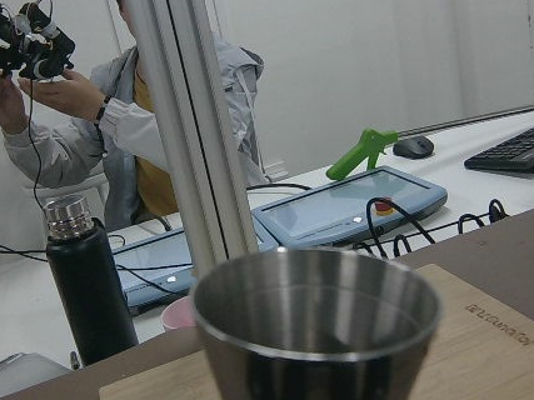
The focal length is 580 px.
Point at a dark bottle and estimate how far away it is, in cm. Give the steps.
Position in the image: (78, 248)
Edges: (58, 286), (115, 267)
Size in pixels = √((115 - 58)² + (286 - 267)²) = 60 px
Actual size ≈ 6.6 cm
Depth = focal length · actual size / size in pixels = 580 · 6.6 / 60 = 63.8 cm
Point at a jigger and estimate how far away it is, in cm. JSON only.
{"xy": [278, 356], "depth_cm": 16.9}
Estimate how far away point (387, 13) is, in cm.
268.0
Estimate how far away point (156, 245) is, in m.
1.027
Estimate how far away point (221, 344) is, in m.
0.190
